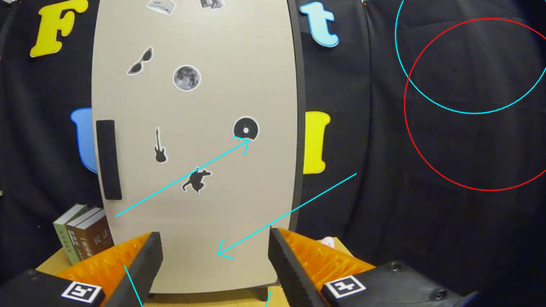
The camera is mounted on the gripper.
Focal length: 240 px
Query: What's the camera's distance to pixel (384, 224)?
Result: 1.077 metres
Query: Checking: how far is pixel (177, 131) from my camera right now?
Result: 0.322 metres
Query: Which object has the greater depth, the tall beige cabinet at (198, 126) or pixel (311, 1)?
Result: pixel (311, 1)
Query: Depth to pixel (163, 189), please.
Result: 0.328 metres
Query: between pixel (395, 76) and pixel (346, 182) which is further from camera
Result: pixel (346, 182)
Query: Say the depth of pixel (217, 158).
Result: 0.354 metres
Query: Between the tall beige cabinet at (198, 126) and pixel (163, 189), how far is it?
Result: 0.125 metres
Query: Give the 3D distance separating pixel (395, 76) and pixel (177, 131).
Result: 1.068 metres
